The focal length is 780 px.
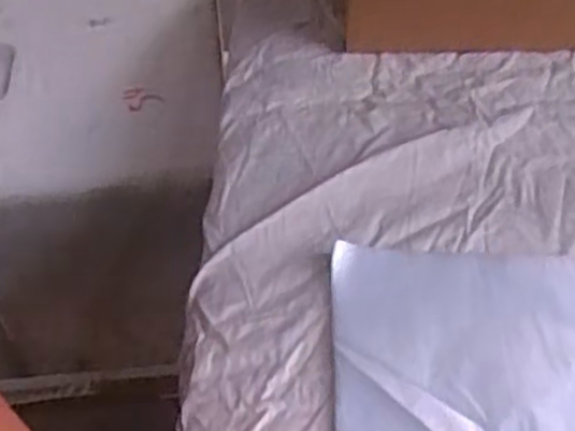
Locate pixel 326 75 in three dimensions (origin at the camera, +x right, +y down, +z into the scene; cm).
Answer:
(2.6, -9.4, 52.5)

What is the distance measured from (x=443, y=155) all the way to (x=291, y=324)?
143 mm

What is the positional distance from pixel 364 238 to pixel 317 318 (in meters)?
0.06

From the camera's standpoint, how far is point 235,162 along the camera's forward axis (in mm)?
489

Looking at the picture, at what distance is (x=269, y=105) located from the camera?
0.51 meters

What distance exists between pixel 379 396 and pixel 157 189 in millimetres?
357

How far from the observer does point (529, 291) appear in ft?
1.34

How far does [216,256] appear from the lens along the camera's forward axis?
437mm

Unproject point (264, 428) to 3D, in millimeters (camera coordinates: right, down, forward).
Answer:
(-11, 100, 370)

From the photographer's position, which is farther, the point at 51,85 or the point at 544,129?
the point at 51,85

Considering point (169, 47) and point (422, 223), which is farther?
point (169, 47)

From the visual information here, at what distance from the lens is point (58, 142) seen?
0.70m

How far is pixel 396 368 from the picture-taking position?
38.3cm

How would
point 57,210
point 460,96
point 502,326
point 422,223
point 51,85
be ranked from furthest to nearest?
point 51,85
point 57,210
point 460,96
point 422,223
point 502,326

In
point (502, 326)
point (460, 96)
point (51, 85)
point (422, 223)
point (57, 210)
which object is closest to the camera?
point (502, 326)

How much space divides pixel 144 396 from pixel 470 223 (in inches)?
18.46

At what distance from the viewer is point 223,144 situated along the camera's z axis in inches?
19.86

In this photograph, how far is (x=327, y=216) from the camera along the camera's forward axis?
446 millimetres

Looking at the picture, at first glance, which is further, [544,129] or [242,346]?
[544,129]

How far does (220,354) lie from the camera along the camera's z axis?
401 mm

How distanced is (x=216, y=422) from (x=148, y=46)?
49.8 cm

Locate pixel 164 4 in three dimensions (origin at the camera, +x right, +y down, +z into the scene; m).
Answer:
(-0.127, -0.218, 0.803)

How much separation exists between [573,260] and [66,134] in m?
0.46
